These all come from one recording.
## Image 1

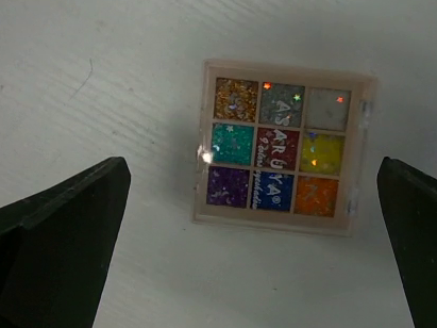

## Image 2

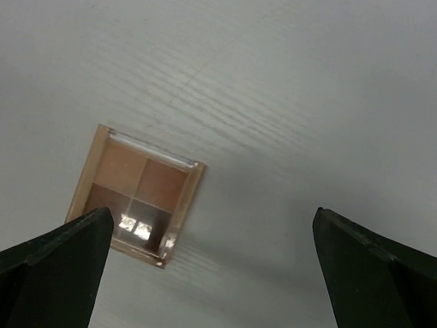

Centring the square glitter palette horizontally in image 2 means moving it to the right.
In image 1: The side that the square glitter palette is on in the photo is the right.
